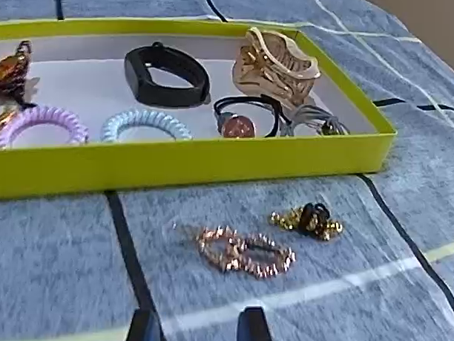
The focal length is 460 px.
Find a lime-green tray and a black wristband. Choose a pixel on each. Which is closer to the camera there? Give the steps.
Lime-green tray: pixel (18, 171), depth ≈ 20.7 cm
Black wristband: pixel (162, 57), depth ≈ 32.7 cm
Compare the depths: 20.7 < 32.7
Answer: lime-green tray
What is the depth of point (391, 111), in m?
0.366
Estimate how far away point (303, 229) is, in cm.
24.0
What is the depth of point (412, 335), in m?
0.202
